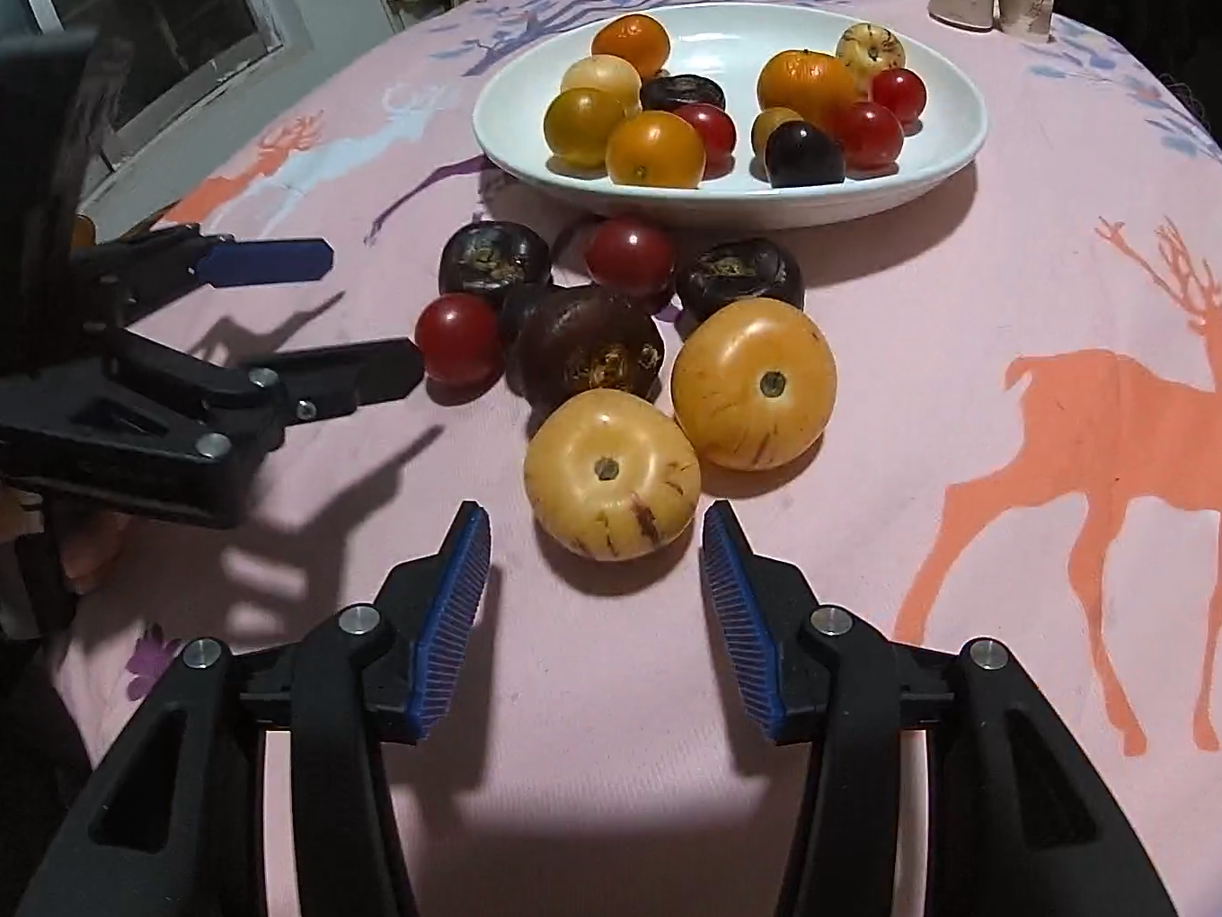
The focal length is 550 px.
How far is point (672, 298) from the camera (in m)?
0.191
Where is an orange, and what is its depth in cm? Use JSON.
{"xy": [632, 36], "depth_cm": 27.3}
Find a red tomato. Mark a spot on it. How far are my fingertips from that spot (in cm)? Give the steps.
Where the fingertips would meet: at (603, 528), depth ≈ 12.9 cm
Red tomato: at (457, 333), depth ≈ 16.7 cm
Forward = object depth - fingertip depth = 16.7 - 12.9 = 3.8 cm
Right of the fingertips ≈ -4.5 cm
Down from the fingertips ≈ -5.0 cm
Straight-line distance = √(forward² + right² + down²) = √(3.8² + (-4.5)² + (-5.0)²) = 7.7 cm
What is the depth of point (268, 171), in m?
0.356
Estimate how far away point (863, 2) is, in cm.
40.0
